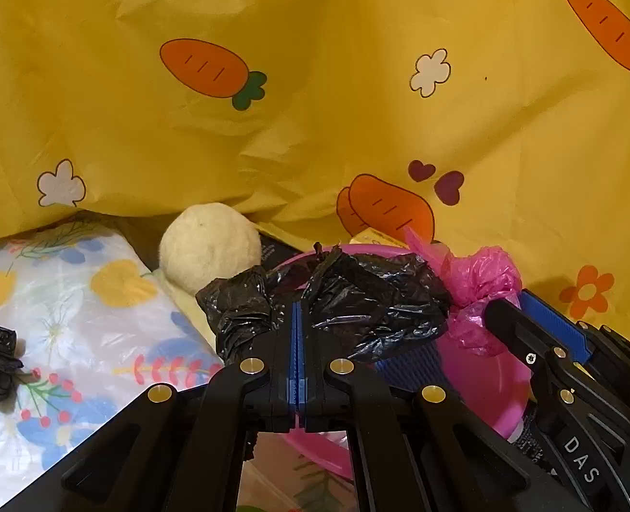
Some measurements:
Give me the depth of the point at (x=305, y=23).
~341 mm

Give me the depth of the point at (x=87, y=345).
~206 mm

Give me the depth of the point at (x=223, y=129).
~410 mm

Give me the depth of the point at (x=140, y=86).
~288 mm

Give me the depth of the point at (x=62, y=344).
~194 mm

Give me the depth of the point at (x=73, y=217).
~321 mm

